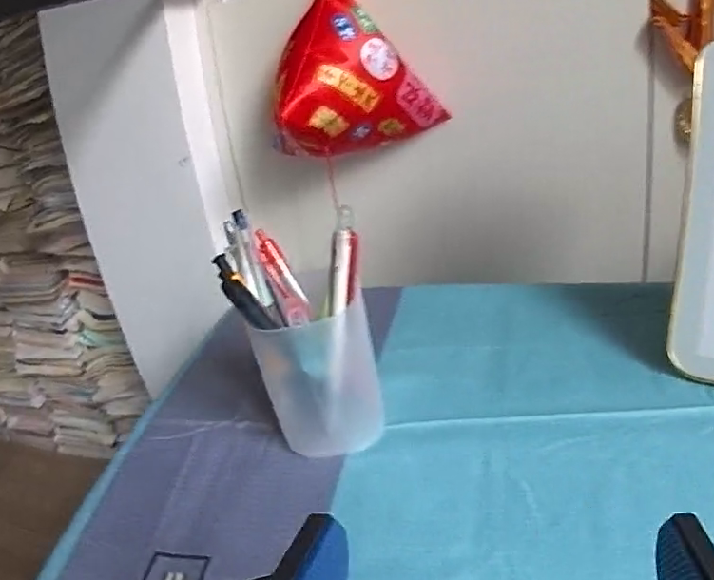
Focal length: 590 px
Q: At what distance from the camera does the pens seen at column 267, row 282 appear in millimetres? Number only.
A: 326
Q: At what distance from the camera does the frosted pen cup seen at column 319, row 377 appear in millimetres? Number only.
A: 327
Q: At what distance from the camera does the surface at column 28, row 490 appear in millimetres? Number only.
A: 1210
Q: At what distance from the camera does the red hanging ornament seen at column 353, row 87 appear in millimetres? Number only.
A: 549
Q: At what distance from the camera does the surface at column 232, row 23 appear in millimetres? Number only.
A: 673
